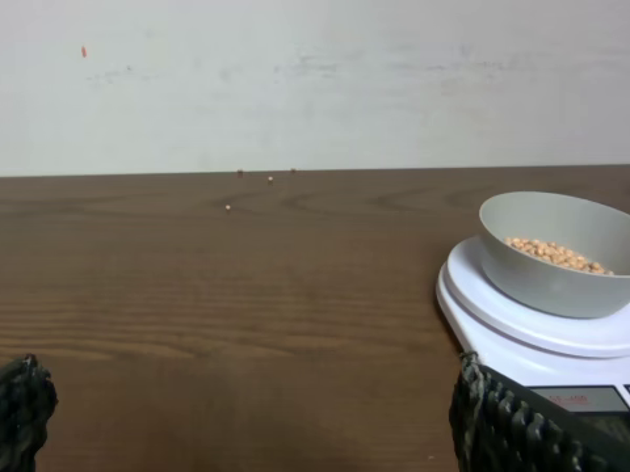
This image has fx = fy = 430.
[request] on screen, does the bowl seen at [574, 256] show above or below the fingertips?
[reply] above
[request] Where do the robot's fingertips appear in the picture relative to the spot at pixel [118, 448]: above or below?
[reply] above
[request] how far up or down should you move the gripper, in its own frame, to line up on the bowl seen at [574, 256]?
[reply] 0.091 m down
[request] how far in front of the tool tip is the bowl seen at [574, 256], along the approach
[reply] around 0.227 m
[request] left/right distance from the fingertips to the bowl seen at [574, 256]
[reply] 0.255 m to the right
